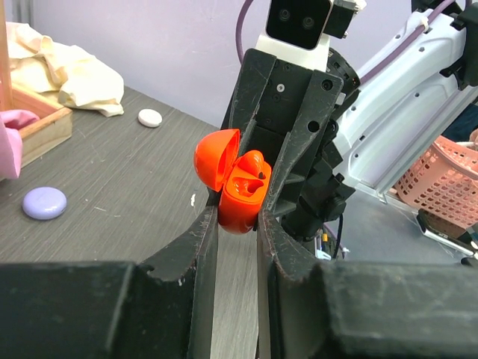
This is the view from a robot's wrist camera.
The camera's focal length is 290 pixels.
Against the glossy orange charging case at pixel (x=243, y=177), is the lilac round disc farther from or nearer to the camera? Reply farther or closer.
Farther
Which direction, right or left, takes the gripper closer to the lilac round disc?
Left
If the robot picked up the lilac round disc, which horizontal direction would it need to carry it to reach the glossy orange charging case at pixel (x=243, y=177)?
Right
